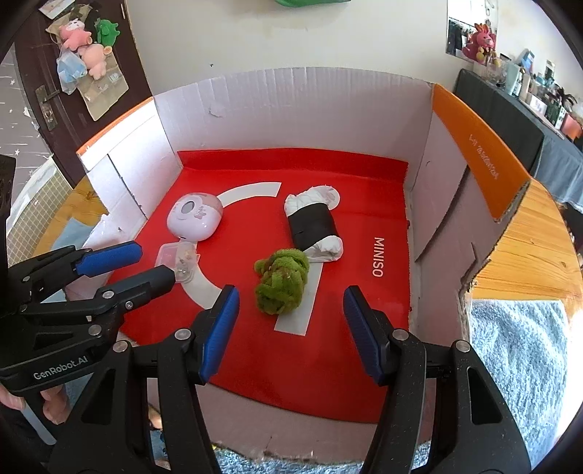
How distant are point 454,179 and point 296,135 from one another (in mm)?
142

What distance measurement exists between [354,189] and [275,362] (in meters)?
0.158

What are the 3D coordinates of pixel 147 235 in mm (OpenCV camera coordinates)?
(-147, 3, 198)

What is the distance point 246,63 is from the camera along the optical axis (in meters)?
0.933

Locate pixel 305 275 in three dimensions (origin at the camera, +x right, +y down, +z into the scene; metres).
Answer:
(0.010, 0.026, 0.134)

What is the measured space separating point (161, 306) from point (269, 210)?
0.403ft

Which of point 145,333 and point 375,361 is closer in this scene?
point 375,361

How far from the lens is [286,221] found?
18.9 cm

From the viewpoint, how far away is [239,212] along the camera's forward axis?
203mm

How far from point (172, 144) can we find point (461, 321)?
0.308 meters

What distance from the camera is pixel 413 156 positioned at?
0.170 meters

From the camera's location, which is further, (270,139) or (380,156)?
(270,139)

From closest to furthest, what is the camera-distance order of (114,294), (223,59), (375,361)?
(375,361)
(114,294)
(223,59)

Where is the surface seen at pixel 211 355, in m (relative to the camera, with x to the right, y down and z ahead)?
(-0.029, 0.046, 0.071)

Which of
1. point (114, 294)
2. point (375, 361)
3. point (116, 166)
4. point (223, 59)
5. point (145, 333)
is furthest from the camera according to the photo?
point (223, 59)

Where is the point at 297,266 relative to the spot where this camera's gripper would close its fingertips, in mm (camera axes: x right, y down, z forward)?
(3, -17, 2)

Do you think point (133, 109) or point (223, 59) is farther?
point (223, 59)

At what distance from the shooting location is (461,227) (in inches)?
3.68

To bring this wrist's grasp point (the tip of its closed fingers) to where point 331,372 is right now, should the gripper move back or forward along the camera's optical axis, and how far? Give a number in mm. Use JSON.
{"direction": "back", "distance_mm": 21}

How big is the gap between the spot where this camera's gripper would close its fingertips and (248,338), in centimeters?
4.0

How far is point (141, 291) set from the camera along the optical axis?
0.105m

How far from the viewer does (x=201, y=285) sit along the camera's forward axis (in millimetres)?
158

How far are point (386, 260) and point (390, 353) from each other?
0.093 metres

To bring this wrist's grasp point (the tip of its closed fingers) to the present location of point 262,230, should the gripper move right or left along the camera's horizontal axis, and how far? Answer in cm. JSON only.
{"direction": "left", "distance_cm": 2.4}

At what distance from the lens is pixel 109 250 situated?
130mm

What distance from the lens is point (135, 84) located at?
955mm

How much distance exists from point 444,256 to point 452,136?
0.072 meters
